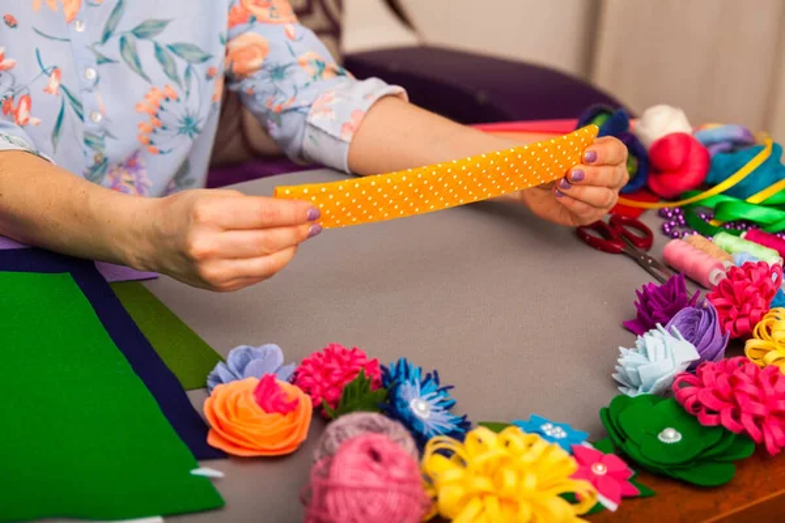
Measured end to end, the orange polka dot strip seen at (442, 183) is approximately 218 millimeters.
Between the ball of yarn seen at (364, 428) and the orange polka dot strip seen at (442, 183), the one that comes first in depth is the ball of yarn.
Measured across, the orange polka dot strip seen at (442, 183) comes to 29 millimeters.
